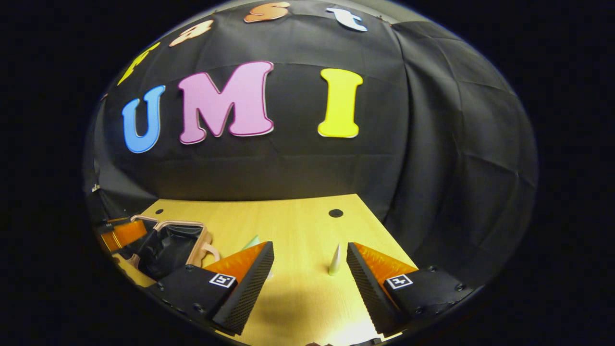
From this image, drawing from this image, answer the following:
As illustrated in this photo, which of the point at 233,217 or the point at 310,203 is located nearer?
the point at 233,217

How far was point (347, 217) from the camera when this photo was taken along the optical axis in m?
0.522

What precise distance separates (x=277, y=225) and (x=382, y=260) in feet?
1.450

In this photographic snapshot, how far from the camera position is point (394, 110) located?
0.528 metres

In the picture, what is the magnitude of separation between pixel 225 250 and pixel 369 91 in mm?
794

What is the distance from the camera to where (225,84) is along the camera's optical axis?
0.361 metres

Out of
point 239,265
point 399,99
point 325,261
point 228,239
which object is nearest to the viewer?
point 239,265

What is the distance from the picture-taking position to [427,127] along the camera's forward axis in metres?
0.495

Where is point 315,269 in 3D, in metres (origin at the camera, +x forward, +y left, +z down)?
(0.313, -0.018, 0.254)

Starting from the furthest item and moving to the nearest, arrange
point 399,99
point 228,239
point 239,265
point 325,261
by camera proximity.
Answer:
point 399,99 → point 228,239 → point 325,261 → point 239,265

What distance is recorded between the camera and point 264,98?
1.391 feet

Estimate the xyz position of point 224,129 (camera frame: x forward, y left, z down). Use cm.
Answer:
(43.9, 27.9, -18.2)

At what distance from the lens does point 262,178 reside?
56.8 centimetres

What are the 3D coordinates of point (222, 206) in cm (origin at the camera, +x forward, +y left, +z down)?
(58.5, 37.0, 14.1)

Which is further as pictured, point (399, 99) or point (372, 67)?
point (399, 99)

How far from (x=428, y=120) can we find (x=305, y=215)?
27.36 inches

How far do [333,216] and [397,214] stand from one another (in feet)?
1.379

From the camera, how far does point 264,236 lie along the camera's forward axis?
43.3cm

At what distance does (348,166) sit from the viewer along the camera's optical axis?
0.609 metres

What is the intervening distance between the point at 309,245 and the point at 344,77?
2.115ft

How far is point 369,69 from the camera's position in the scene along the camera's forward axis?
43.4 centimetres

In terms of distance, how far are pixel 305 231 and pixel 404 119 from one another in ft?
2.182
